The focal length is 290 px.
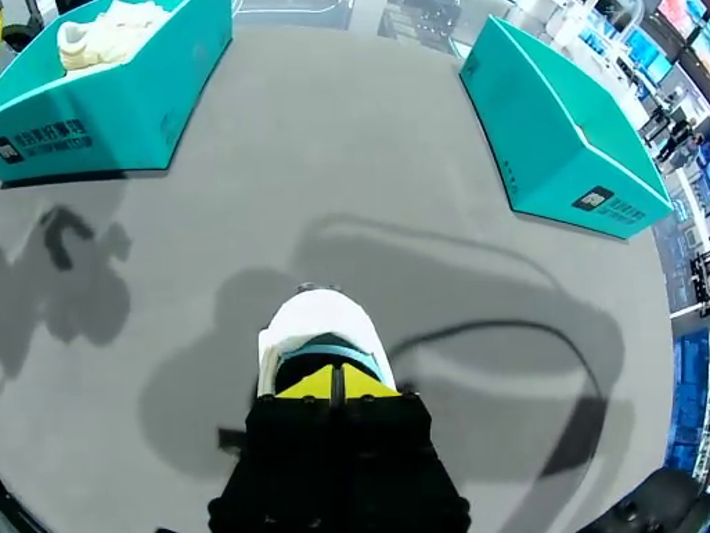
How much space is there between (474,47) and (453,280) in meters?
0.40

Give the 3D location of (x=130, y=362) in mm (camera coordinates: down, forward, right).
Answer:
(85, 191, -193)

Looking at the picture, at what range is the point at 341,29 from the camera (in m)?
0.41

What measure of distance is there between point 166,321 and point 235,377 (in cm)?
7.7

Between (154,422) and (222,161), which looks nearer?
(154,422)

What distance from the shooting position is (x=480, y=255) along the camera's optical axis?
299 mm

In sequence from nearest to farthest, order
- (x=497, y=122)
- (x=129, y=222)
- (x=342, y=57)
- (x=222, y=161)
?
(x=129, y=222), (x=222, y=161), (x=497, y=122), (x=342, y=57)

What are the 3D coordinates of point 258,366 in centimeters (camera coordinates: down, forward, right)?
(8.1, 21.8, -7.7)

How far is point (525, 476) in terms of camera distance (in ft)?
0.73

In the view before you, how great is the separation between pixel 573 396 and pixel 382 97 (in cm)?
46.9

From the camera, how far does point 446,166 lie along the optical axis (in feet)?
1.09

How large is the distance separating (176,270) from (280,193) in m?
0.12

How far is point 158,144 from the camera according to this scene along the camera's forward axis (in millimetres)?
225

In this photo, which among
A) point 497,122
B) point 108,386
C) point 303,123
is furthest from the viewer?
point 497,122

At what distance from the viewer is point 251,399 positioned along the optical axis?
20.8 centimetres

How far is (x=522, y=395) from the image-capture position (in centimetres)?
25.6

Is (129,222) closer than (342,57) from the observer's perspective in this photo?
Yes

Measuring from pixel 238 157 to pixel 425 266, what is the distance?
222 millimetres

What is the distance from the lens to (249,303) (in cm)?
23.3

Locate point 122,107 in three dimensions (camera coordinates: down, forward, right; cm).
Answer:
(-13.6, 16.3, -19.6)

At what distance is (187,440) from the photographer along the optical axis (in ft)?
0.60

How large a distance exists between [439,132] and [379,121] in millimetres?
84

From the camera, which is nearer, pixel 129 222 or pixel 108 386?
pixel 108 386
